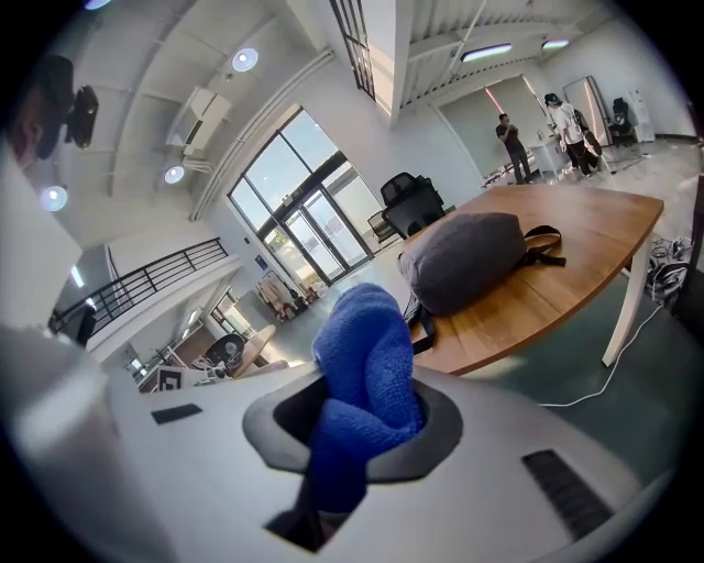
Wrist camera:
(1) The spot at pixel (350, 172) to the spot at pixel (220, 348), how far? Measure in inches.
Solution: about 170.3 inches
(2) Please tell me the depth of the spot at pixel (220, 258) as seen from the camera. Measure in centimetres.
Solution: about 472.7 centimetres
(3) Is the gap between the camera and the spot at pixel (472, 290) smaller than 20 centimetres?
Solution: no
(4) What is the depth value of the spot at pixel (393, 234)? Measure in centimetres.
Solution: about 391.4 centimetres
